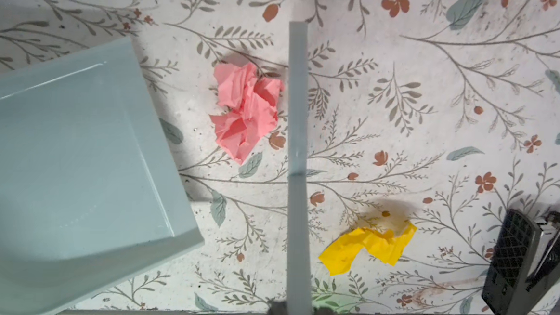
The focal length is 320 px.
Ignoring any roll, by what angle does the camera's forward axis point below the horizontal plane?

64 deg

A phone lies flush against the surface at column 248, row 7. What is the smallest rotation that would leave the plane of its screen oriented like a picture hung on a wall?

90 deg

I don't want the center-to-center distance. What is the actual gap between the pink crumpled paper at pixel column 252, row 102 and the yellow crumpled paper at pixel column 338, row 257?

101 millimeters

